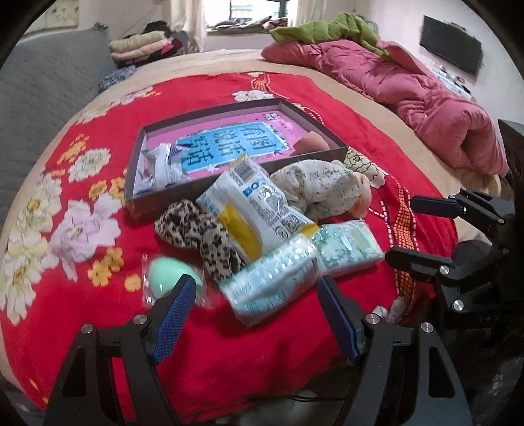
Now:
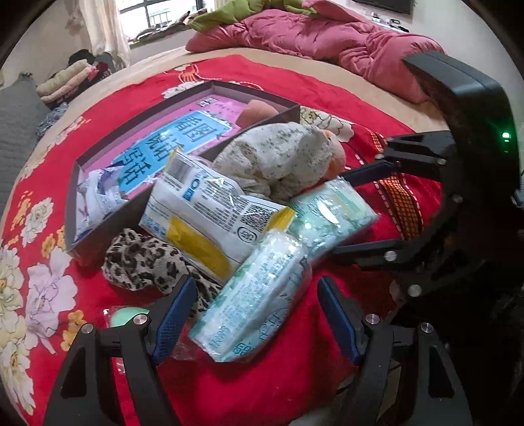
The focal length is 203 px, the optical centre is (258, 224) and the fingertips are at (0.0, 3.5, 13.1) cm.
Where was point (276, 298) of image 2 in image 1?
[289, 279]
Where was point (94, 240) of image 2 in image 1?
[152, 199]
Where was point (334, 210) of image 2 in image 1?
[351, 241]
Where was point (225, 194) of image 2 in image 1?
[275, 200]
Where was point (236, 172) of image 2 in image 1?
[286, 187]
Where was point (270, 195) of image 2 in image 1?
[305, 212]
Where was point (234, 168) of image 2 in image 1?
[286, 184]
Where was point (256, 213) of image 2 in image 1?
[292, 220]
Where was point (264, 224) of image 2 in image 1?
[295, 229]
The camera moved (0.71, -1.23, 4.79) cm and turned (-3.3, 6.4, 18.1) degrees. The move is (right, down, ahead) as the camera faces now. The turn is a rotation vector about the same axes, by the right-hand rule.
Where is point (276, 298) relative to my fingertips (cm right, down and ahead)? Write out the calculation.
In image 1: (289, 279)
Lens distortion: small
With the camera's turn undone = (289, 279) rotated by (3.3, -6.4, -18.1) degrees = (279, 258)
Parallax in y = 258 - 298 = -40 px
Pixels from centre = 258 - 224 = 34 px
Depth = (focal length * move down - pixels from centre * move ahead) / parallax = (203 * (-1.23) - 34 * 4.79) / (-40) = (-249.69 - 162.86) / (-40) = -412.55 / (-40) = 10.3 cm
Right of the camera: about 1.0 cm
Down from the camera: about 3.9 cm
From the fingertips = (right, down, depth) - fingertips = (1.0, 3.9, 10.3) - (0.0, 3.5, 13.1) = (1.0, 0.4, -2.8) cm
Between the fingers? maybe
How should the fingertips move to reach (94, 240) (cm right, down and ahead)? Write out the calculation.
In image 1: (152, 199)
Lens distortion: too large to triangulate
Depth: about 14.0 cm
Right of the camera: about -15.1 cm
Down from the camera: about 1.4 cm
From the fingertips = (right, down, depth) - fingertips = (-15.1, 1.4, 14.0) - (0.0, 3.5, 13.1) = (-15.1, -2.1, 0.9) cm
Between the fingers? no
